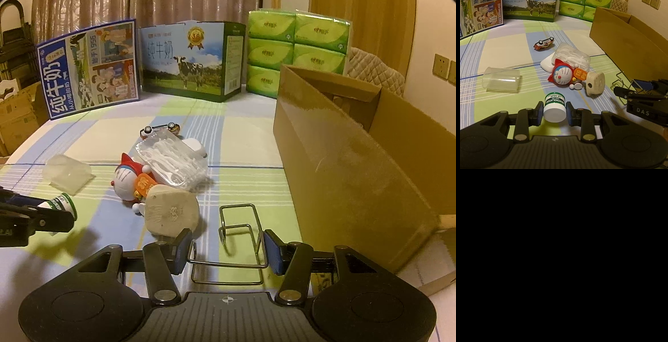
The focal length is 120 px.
Between the Doraemon toy at pixel <563, 75> and the spot at pixel <588, 42>, the one lying at greater depth is the spot at pixel <588, 42>.
The estimated depth of the rack at pixel <619, 79> from the camera is 28.9 centimetres.
Relative to the camera, the overturned toy car at pixel <544, 44> is deeper than the small white lip salve jar at pixel <554, 109> by 16.5 centimetres.
Along the optical axis, the white case at pixel <546, 65> is offset behind the spot at pixel <497, 95> by 6.1 centimetres.
